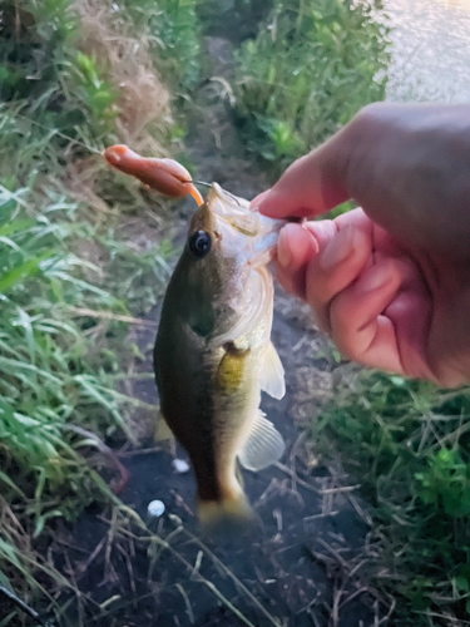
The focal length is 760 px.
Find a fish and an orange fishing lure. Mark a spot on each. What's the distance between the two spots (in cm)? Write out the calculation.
Fish: at (217, 341), depth ≈ 38.2 cm
Orange fishing lure: at (154, 172), depth ≈ 39.2 cm
Gap in the image plane ≈ 9.3 cm
Depth gap = 39.2 - 38.2 = 1.0 cm
Straight-line distance = √(gap in the image plane² + depth gap²) = √(9.3² + 1.0²) = 9.4 cm
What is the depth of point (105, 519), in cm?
53.2
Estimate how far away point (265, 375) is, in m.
0.404
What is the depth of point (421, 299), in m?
0.404
